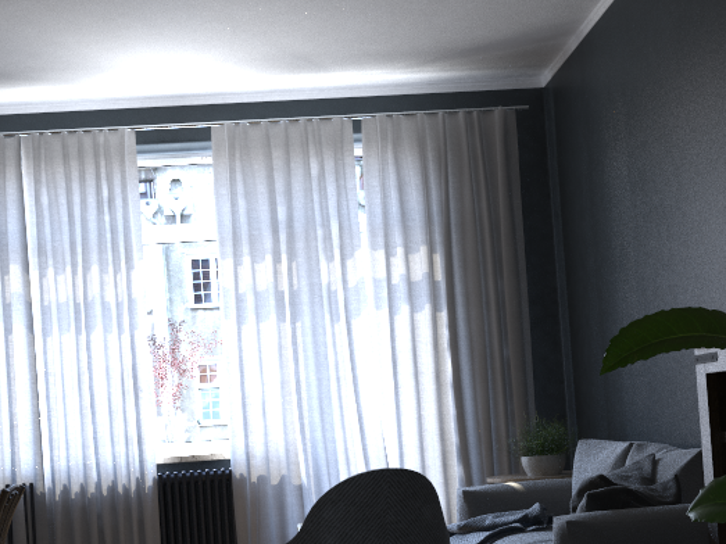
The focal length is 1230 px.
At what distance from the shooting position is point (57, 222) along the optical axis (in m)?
7.21

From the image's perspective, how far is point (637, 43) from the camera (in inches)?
232

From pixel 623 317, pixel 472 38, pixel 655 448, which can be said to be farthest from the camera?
pixel 472 38

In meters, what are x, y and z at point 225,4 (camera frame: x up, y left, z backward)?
(1.27, 0.66, -6.05)

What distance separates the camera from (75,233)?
285 inches

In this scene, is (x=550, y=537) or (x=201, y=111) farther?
(x=201, y=111)

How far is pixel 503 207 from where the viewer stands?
7420 millimetres

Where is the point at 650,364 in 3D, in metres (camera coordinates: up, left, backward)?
(-0.44, -1.37, -5.87)

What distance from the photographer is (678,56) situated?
17.5 ft

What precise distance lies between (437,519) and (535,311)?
3809 mm

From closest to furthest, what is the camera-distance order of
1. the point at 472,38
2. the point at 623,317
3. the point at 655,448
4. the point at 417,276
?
the point at 655,448 → the point at 623,317 → the point at 472,38 → the point at 417,276

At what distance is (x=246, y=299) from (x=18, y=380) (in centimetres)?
141

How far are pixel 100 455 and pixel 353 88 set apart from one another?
106 inches

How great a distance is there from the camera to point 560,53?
725 cm

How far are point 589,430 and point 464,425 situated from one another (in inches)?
28.8

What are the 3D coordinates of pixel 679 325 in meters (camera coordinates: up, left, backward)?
(-0.09, -0.53, -2.05)

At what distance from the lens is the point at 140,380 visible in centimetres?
713

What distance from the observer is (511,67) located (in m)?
7.46

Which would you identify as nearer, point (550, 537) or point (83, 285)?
point (550, 537)

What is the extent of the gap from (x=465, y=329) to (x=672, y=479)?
301 cm

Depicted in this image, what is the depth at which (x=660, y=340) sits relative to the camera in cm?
208

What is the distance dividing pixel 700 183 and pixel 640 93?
874 millimetres
